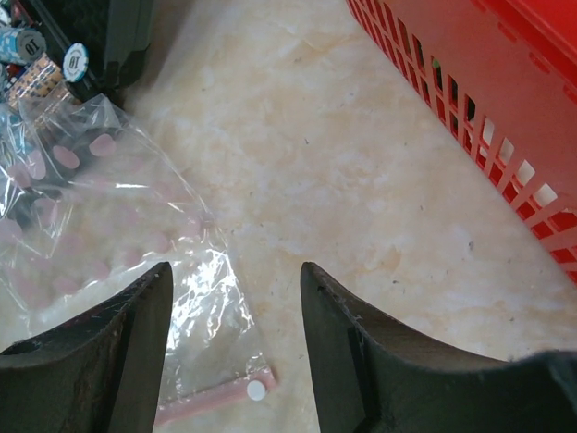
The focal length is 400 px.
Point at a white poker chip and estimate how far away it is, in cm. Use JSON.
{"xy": [76, 57], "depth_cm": 41.1}
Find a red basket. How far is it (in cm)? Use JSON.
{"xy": [515, 58], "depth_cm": 13.7}
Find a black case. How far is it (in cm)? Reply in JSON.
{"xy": [95, 17], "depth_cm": 40.2}
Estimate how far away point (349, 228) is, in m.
0.330
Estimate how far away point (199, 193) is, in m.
0.392
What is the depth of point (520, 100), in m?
0.157
